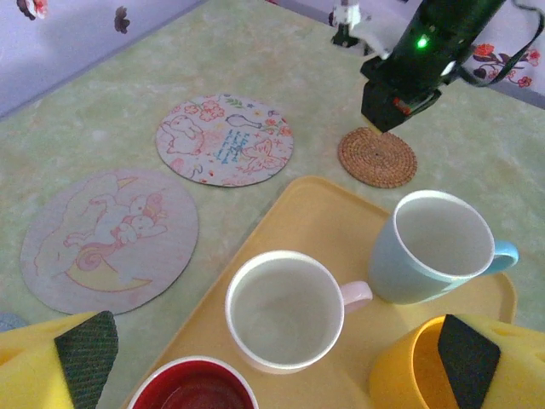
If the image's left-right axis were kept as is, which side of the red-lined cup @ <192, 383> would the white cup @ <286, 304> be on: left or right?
right
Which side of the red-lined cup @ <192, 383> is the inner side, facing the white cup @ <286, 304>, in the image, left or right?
right
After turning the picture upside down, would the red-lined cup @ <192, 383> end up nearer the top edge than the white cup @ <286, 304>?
yes
